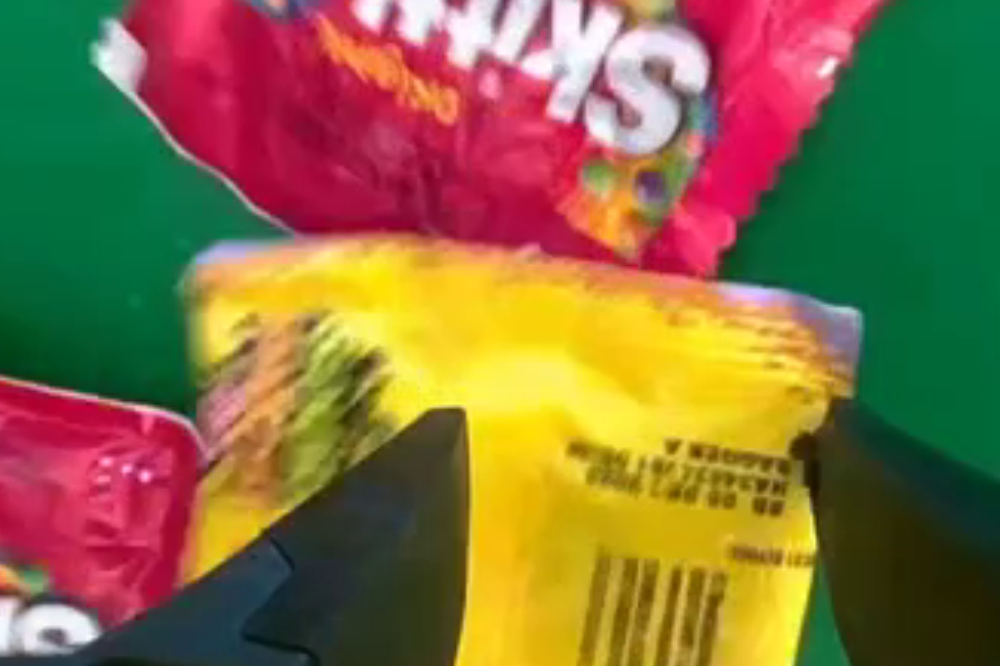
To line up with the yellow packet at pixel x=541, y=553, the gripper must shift left.
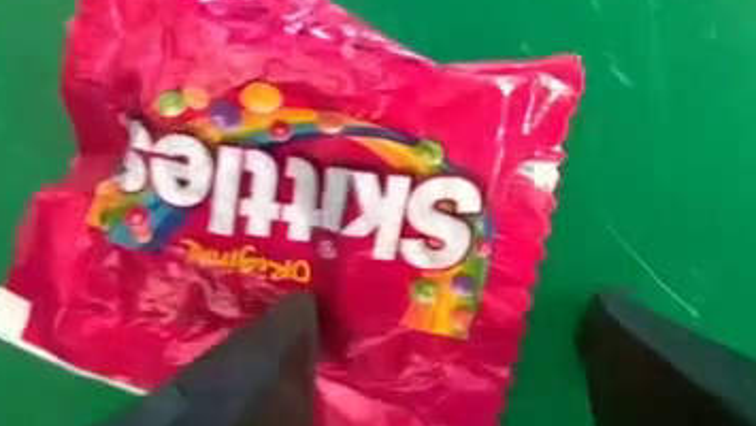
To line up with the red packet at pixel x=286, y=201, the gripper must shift left.
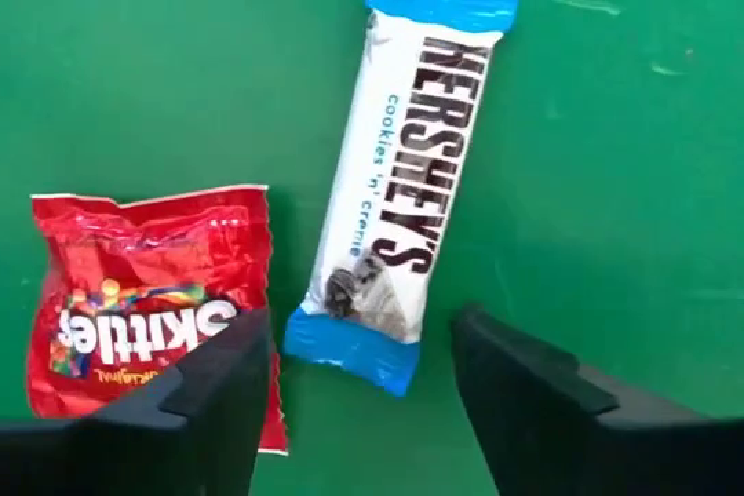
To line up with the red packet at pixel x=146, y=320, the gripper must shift left.
